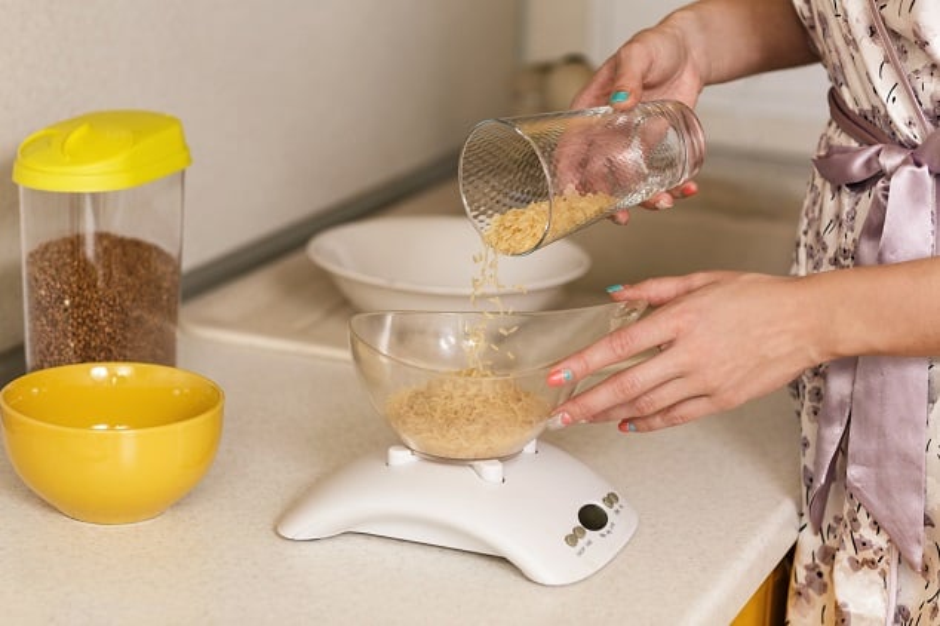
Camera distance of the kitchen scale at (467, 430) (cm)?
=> roughly 136.4 cm
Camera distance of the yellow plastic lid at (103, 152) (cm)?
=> roughly 145.2 cm
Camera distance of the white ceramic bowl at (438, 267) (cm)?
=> roughly 186.1 cm
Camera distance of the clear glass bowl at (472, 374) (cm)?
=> roughly 137.5 cm
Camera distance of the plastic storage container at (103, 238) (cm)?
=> roughly 150.6 cm
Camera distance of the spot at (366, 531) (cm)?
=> roughly 136.5 cm
